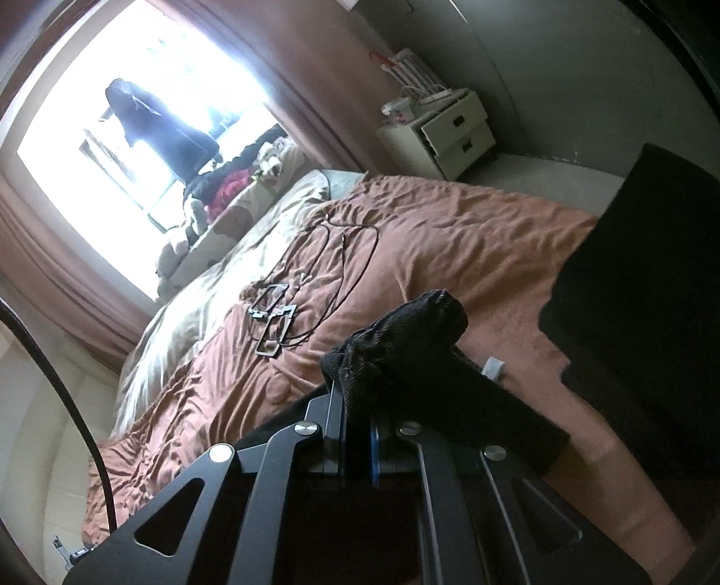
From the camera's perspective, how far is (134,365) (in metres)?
1.028

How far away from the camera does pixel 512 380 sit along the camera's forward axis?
234 mm

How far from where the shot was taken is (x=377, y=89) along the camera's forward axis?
1.255 m

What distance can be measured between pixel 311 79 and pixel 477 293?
1372 millimetres

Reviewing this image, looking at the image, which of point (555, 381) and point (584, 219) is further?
point (584, 219)

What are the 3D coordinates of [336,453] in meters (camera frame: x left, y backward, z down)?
(0.006, -0.070, 0.044)

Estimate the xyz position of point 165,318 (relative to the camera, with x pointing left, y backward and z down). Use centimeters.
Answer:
(90.0, -109.8, 10.7)

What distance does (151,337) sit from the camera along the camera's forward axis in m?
1.071

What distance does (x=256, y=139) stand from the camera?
4.612 feet

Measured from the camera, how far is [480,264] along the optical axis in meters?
0.345

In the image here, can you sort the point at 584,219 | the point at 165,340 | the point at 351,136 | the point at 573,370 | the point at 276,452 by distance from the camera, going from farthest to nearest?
1. the point at 351,136
2. the point at 165,340
3. the point at 584,219
4. the point at 573,370
5. the point at 276,452

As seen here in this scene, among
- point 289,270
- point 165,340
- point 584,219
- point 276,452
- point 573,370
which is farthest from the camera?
point 165,340

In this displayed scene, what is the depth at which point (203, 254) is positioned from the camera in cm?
131.9

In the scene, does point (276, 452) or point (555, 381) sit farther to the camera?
point (555, 381)

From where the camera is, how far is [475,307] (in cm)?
31.9

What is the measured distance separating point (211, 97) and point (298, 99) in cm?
83.6

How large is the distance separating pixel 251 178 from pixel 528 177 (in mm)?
1361

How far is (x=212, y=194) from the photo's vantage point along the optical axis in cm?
139.6

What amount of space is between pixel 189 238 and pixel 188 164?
522 millimetres

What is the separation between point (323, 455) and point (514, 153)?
5.002 ft

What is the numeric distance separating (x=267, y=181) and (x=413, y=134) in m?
0.757

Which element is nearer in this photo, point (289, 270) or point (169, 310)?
point (289, 270)

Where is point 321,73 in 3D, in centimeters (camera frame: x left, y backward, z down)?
(18.7, -111.7, -111.3)
